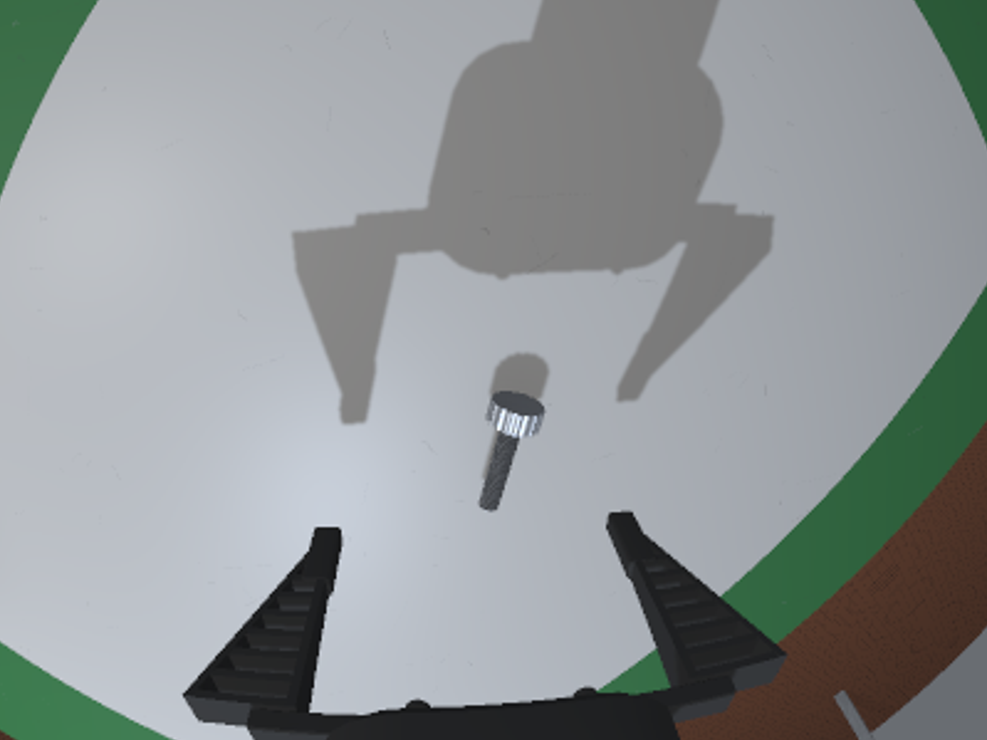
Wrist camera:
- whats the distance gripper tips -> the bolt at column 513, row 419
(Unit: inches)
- 1.5 in
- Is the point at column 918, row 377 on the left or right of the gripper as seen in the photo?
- Right
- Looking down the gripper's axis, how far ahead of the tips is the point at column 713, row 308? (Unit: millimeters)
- 39 mm
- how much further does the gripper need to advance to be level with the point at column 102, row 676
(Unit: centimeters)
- 3.2 cm
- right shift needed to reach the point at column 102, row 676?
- Nope
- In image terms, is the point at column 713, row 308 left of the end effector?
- Nope
